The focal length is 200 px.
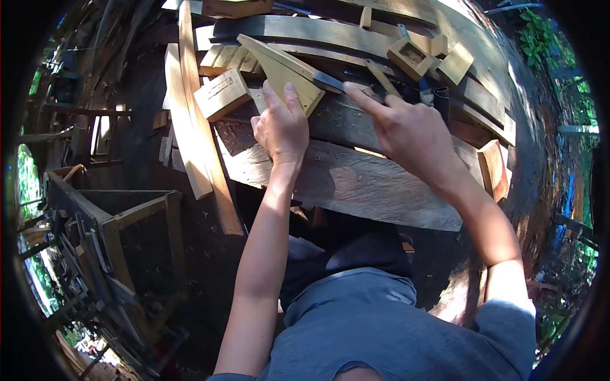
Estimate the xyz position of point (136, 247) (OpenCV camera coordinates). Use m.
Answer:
(-1.554, 0.518, 1.210)

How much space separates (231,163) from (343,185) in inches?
8.68

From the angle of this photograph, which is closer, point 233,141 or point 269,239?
point 269,239

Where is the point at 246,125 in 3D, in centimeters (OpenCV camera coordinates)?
(-11.6, -12.5, 34.5)

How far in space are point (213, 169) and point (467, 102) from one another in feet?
1.892

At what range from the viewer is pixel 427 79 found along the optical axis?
0.982 feet

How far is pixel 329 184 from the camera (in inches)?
14.02

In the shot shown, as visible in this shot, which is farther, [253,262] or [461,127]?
[461,127]

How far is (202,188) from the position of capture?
0.318m

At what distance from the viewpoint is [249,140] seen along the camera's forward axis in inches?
13.84

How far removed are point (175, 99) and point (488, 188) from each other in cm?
72.9

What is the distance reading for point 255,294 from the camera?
0.769 feet

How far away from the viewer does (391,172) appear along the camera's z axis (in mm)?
347

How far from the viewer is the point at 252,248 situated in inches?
9.91

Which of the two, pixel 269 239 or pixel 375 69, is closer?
pixel 269 239

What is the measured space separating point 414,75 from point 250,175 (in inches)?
15.14

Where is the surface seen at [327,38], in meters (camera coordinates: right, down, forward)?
(0.041, -0.304, 0.299)

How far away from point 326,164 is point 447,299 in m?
1.733

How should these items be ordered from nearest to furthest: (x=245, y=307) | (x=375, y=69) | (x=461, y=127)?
1. (x=245, y=307)
2. (x=375, y=69)
3. (x=461, y=127)

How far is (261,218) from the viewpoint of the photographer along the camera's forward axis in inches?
10.70

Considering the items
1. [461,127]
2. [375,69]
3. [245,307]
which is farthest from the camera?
[461,127]

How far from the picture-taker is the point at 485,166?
0.986 feet

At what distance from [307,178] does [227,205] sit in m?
0.158
